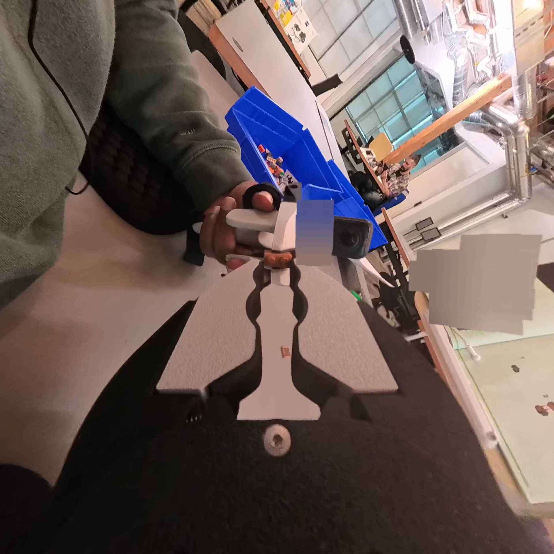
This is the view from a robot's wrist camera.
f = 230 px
The additional distance from the camera to point column 518, row 183, beyond point column 39, row 144, is 3.790 meters.
The camera sees point column 508, row 473 at a depth of 0.323 meters.
The range from the camera to point column 232, row 447 is 0.048 meters.
As the crow flies, point column 232, row 447 to point column 305, row 71 is 3.157 meters.
The camera's distance to point column 345, row 379 comes out to 0.065 meters.
The distance between the lens and point column 305, row 71 is 2.362 meters.
